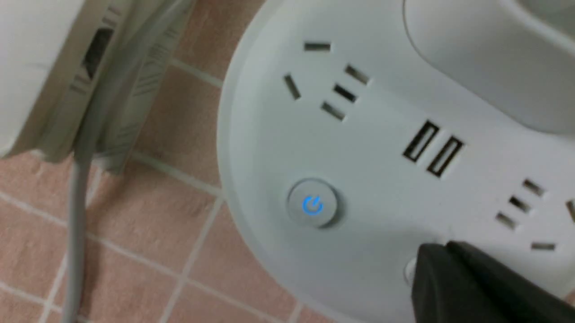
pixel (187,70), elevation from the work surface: 0mm.
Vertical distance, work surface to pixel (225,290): 0mm.
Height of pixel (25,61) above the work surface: 35mm.
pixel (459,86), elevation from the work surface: 32mm.
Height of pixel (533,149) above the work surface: 32mm.
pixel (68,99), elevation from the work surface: 23mm.
